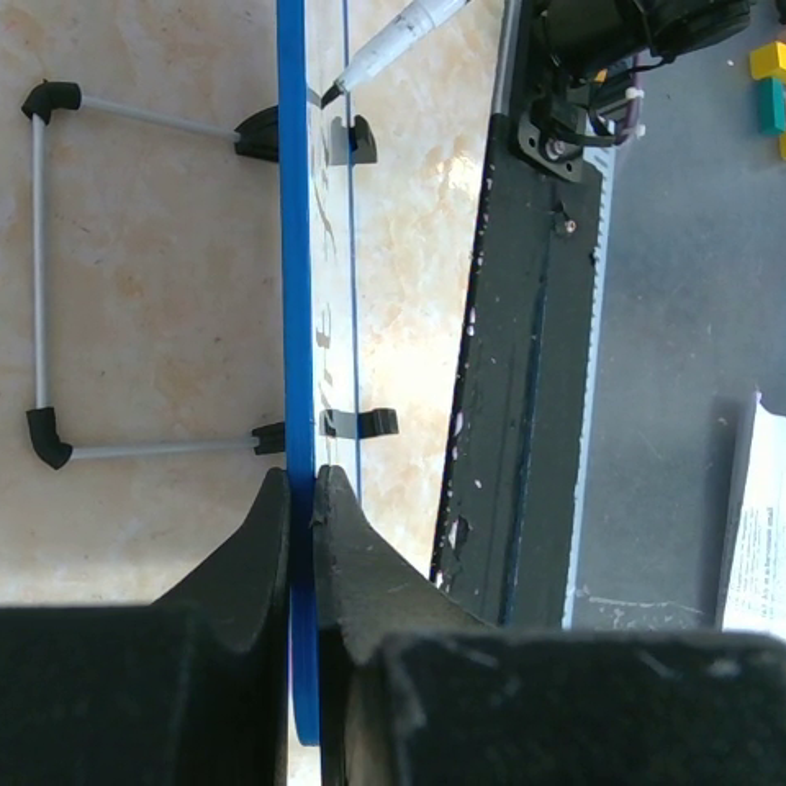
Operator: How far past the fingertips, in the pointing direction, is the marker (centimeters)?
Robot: 11.3 centimetres
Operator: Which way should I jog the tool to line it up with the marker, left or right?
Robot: right
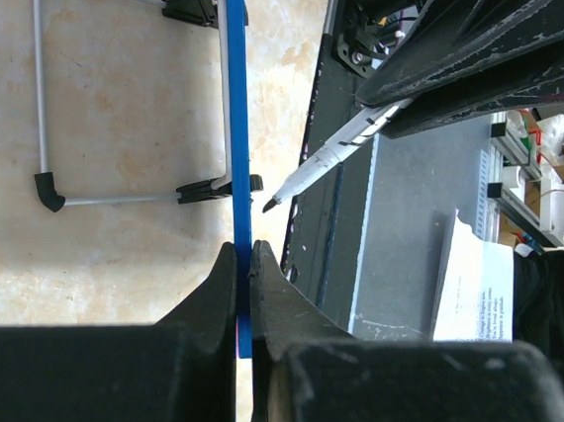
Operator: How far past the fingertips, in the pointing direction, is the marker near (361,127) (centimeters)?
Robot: 4.0 centimetres
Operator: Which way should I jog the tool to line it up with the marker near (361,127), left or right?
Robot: right
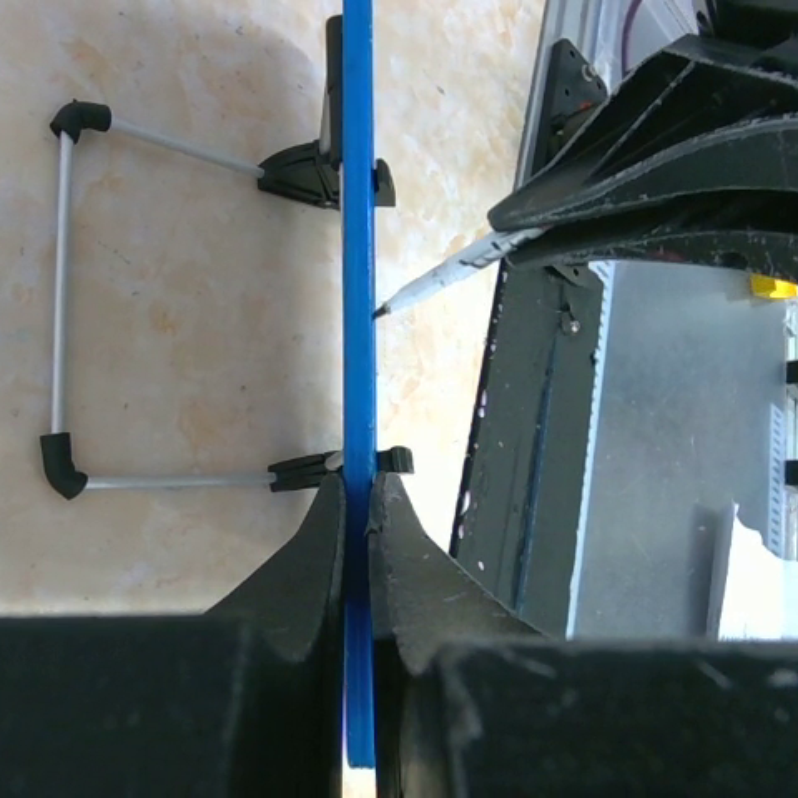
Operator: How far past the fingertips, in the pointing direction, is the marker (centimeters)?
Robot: 12.9 centimetres
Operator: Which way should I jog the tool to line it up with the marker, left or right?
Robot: right
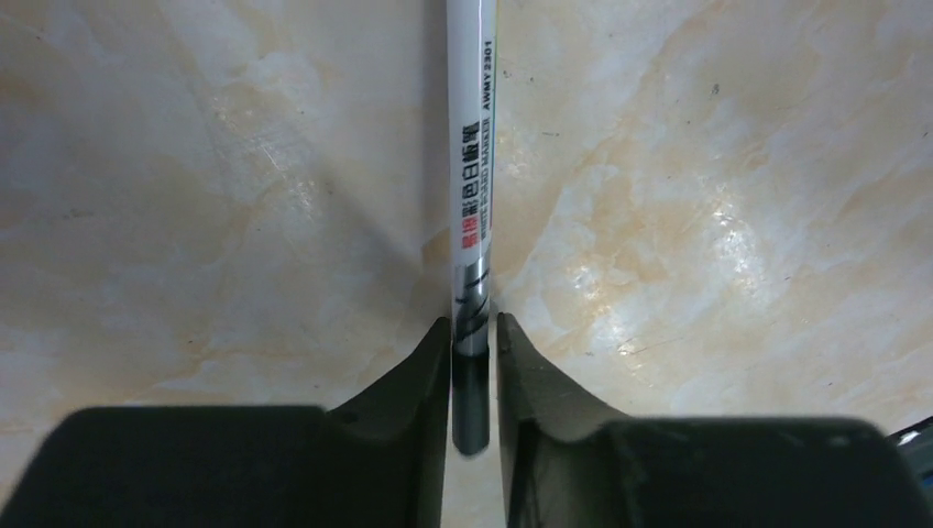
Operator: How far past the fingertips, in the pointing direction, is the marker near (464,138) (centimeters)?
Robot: 1.0 centimetres
